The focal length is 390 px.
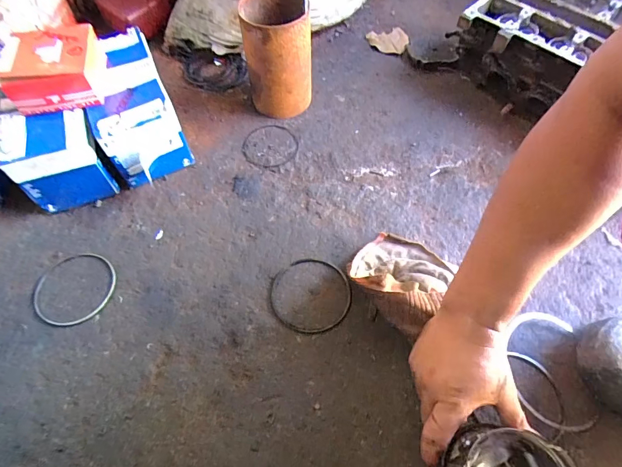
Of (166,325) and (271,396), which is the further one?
(166,325)

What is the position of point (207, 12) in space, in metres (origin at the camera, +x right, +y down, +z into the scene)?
(-0.182, -0.391, 0.688)

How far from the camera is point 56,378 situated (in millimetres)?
437

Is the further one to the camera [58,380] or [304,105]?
[304,105]

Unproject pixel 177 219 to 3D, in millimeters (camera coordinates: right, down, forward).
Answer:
(-188, -20, 548)

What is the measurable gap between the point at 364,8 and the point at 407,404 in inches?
29.32

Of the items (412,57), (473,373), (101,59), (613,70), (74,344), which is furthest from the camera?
(412,57)

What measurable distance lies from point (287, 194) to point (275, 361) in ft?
0.787

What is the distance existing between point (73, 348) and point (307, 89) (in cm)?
48.5

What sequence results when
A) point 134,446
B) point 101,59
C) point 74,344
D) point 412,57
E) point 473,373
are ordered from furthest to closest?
point 412,57, point 101,59, point 74,344, point 134,446, point 473,373

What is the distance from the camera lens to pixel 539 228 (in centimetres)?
33.9

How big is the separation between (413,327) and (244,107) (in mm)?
453

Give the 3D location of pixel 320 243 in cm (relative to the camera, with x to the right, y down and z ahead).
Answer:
(1.3, 1.3, 52.5)

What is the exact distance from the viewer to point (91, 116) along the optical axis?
509mm

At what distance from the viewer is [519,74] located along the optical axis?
0.599 meters

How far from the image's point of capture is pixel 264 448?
40.0 cm

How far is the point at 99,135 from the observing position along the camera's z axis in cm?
49.1

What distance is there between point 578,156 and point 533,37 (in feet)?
1.197

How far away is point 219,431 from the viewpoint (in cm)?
40.9

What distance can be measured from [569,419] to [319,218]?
0.367 m

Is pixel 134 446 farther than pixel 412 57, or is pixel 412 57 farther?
pixel 412 57

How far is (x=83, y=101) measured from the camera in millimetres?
506

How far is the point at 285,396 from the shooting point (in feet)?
1.398
